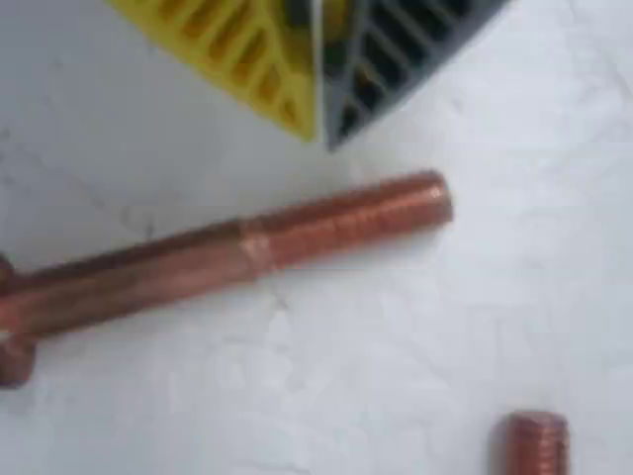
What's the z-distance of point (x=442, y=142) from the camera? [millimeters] 155mm
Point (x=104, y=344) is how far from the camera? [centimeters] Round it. 15cm
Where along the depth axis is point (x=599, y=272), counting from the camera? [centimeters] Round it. 15cm
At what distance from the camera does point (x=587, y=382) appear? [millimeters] 141mm
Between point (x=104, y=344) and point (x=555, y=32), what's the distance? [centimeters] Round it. 19cm
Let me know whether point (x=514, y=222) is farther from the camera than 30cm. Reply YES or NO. NO
